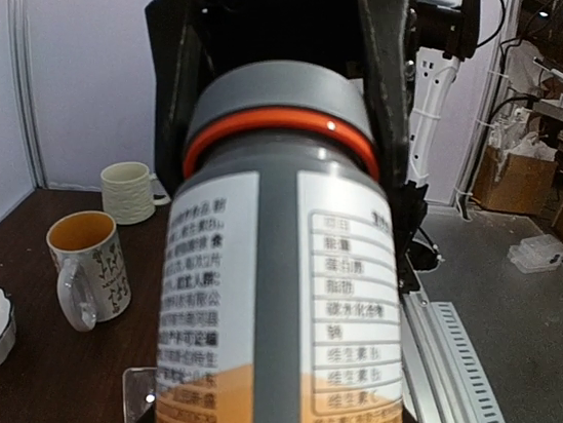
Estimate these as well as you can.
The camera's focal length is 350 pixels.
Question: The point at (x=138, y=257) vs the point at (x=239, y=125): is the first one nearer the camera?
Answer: No

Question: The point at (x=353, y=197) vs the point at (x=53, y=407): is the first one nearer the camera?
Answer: Yes

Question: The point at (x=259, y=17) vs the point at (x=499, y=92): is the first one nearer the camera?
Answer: Yes

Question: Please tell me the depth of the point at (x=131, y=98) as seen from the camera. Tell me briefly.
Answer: 64.3 centimetres or so.

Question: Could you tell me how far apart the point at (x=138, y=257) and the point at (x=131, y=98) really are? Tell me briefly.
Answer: approx 34.5 centimetres

